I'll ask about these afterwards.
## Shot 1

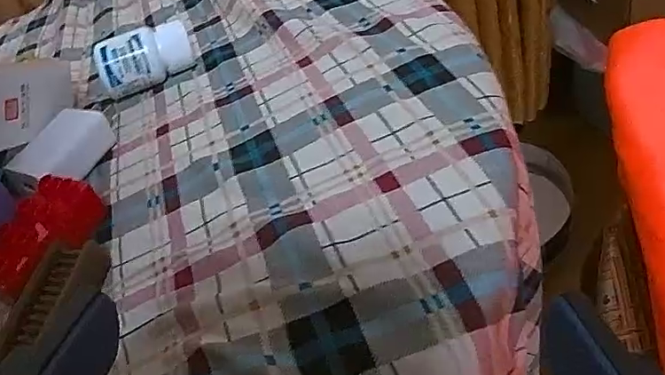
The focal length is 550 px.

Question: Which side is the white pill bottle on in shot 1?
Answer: Left.

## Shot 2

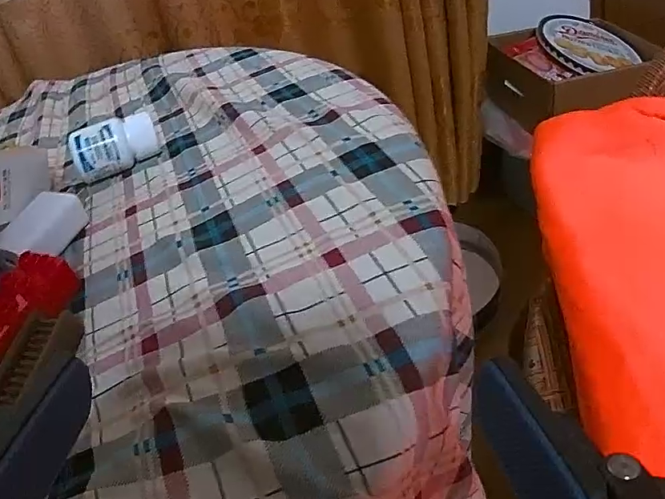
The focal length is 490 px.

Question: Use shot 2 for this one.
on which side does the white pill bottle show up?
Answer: Left.

